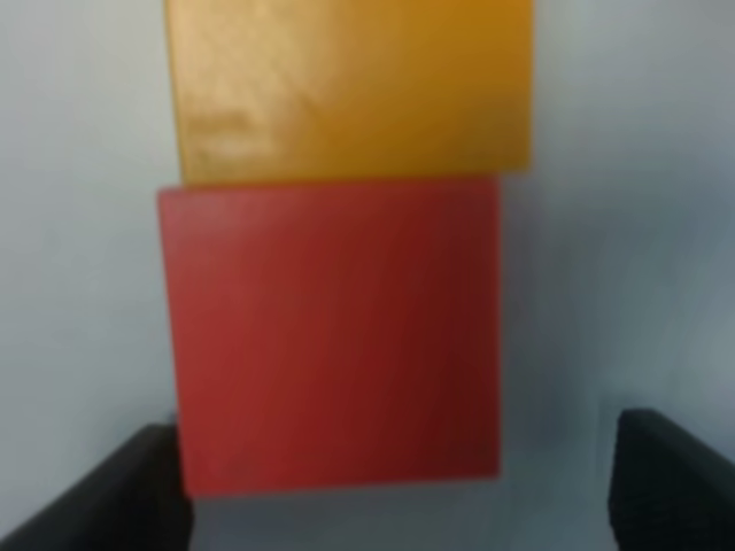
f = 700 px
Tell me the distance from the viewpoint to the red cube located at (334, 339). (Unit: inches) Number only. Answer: 4
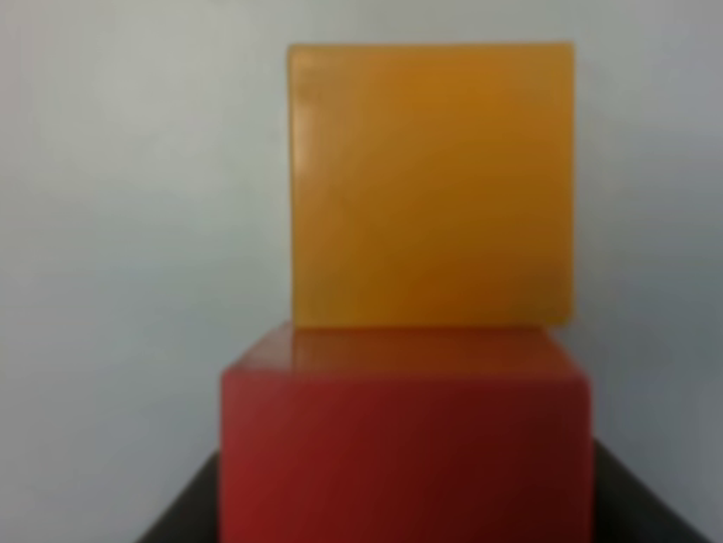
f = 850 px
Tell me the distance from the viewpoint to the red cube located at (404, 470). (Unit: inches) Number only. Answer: 3
